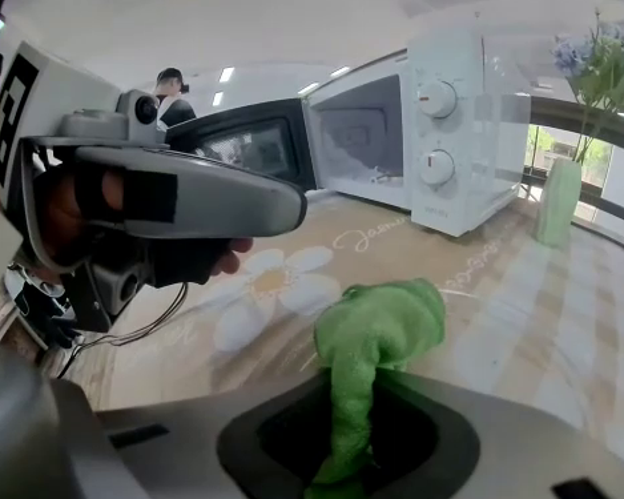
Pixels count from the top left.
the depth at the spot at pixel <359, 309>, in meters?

0.099m

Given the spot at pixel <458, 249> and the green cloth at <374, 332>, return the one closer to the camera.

The green cloth at <374, 332>

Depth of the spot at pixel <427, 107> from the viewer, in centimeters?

16.7cm

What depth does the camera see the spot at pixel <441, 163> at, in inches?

7.3in

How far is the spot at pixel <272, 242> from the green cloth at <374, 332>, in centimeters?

27.9cm

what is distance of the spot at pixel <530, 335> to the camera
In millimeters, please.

93mm

